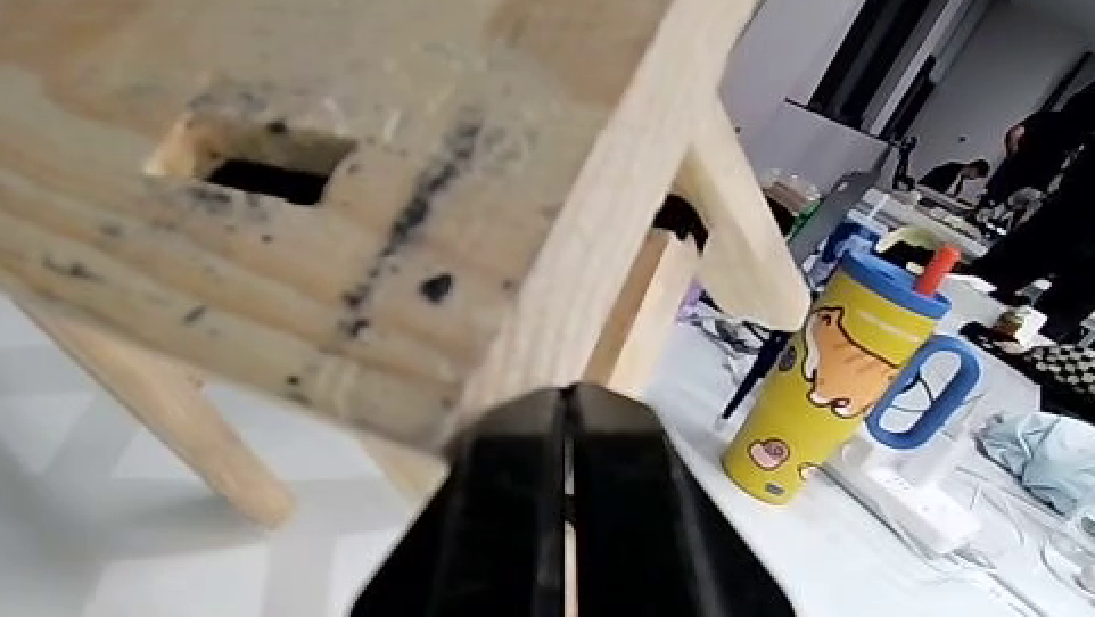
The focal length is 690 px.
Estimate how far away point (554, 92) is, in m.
0.100
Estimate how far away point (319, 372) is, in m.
0.090
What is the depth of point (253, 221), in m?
0.103
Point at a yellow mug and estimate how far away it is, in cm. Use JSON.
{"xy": [818, 399], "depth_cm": 52.8}
